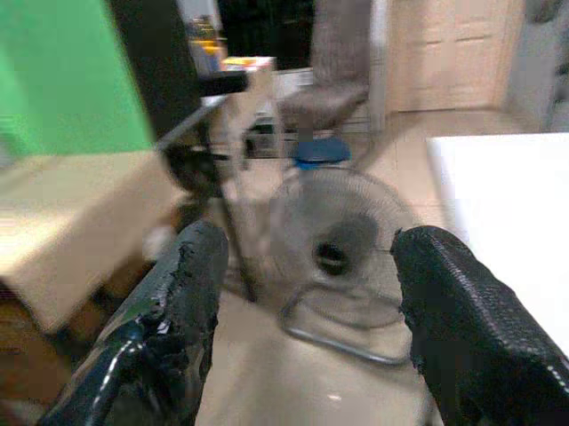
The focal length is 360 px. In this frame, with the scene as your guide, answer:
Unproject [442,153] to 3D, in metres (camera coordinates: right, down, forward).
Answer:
(0.210, -0.075, 0.478)

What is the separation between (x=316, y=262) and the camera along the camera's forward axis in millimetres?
937

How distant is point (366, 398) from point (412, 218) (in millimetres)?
444

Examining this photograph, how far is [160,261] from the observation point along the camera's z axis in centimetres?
7.6

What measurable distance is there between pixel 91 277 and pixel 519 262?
0.51m

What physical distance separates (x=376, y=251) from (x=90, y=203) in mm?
622

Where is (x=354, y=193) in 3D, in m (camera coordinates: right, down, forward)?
(0.169, -0.041, 0.874)

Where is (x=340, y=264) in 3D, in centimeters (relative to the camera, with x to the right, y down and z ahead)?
(13.6, 13.2, 87.9)

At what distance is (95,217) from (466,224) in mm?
467

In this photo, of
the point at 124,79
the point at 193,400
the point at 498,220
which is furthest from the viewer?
the point at 124,79

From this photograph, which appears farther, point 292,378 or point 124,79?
point 292,378

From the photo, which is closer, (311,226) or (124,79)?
(124,79)

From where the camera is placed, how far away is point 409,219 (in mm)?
797

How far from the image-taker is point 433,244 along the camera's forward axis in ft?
0.28

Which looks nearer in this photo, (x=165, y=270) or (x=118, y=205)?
(x=165, y=270)

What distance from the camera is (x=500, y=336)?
59 millimetres

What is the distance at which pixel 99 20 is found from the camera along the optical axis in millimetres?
540

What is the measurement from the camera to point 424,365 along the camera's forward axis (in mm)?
82

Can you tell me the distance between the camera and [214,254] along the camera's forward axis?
0.09 meters

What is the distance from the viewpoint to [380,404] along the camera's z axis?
2.750 ft

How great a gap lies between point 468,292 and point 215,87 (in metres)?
0.93

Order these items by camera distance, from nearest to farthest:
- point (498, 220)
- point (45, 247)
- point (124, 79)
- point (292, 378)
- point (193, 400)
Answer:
point (193, 400)
point (498, 220)
point (45, 247)
point (124, 79)
point (292, 378)

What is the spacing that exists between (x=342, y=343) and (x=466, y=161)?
0.70m
